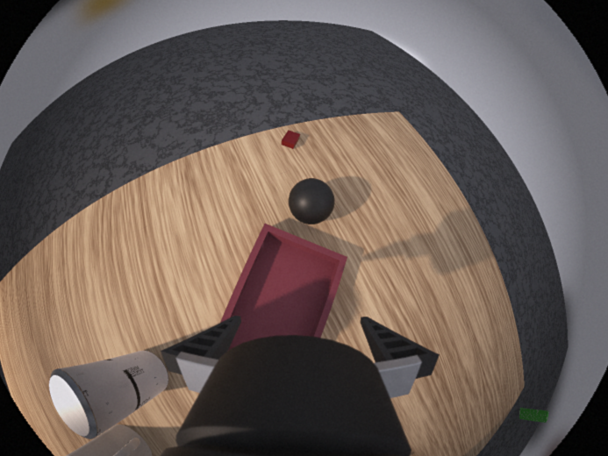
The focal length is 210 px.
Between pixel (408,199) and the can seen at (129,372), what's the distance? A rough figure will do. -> 40 centimetres.
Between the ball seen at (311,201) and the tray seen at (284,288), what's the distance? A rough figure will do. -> 10 centimetres.
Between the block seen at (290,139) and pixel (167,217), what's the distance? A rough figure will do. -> 20 centimetres.
